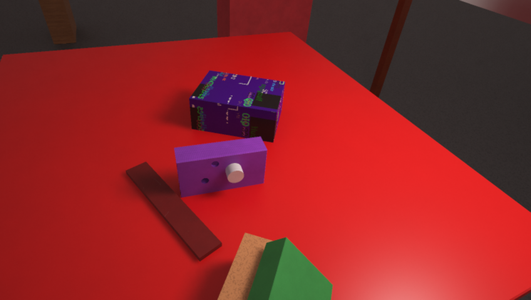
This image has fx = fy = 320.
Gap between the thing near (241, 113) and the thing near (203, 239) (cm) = 11.3 centimeters
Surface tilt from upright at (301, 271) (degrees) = 45°
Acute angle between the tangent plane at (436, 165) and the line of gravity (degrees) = 90°
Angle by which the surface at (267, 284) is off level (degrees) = 45°
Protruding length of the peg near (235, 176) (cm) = 1.5 centimeters
